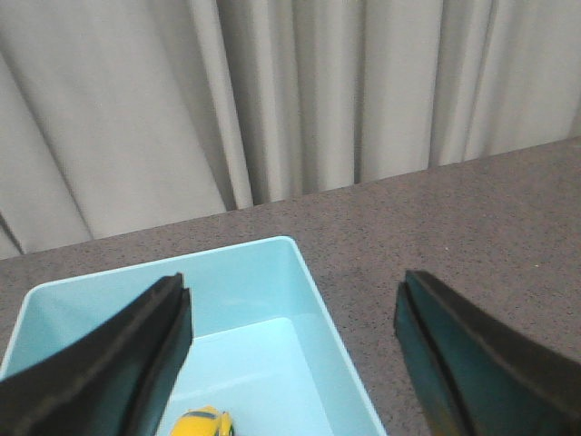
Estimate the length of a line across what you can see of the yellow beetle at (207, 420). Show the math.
Actual size ~ 4.1 cm
Opposite edges: (178, 420), (231, 420)
Size in pixels = 231 - 178 = 53 px
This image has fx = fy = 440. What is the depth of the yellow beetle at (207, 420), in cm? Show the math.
Depth = focal length * actual size / size in pixels = 440 * 4.1 / 53 = 34.0 cm
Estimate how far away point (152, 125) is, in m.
0.559
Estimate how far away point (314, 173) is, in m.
0.717
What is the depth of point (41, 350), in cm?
36.6
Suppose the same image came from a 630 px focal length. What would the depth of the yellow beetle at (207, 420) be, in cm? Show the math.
Depth = focal length * actual size / size in pixels = 630 * 4.1 / 53 = 48.7 cm
